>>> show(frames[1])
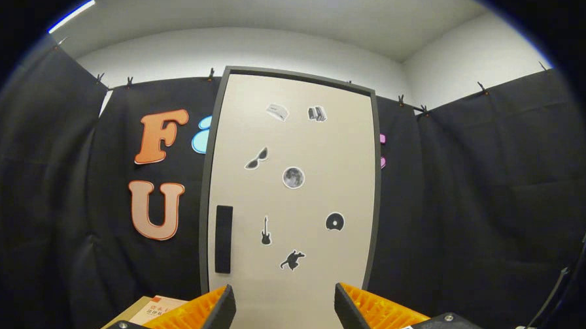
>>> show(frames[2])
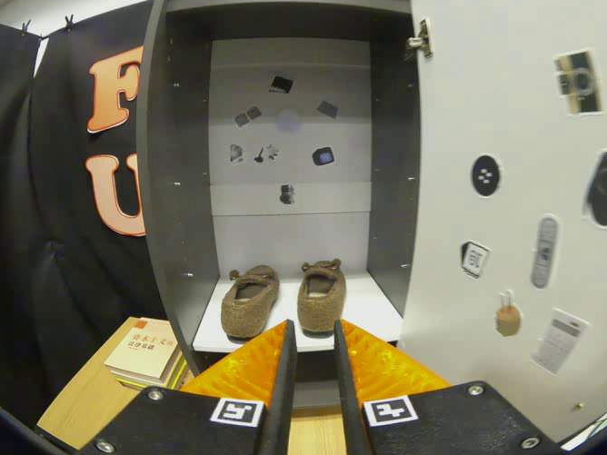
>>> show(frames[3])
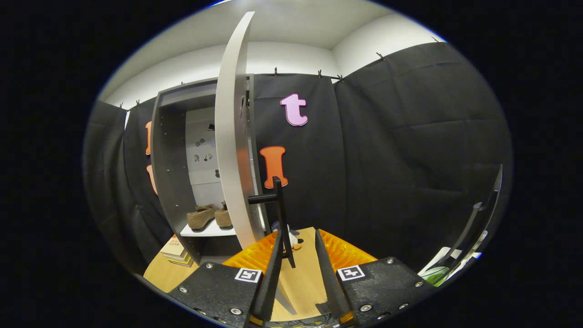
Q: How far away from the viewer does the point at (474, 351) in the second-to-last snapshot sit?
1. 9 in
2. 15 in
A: 1
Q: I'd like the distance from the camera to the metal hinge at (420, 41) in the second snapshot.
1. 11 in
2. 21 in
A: 1
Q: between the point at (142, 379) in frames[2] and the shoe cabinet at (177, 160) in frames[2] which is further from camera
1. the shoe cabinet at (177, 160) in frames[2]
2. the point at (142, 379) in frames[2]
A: 2
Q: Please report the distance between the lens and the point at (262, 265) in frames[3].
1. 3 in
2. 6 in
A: 1
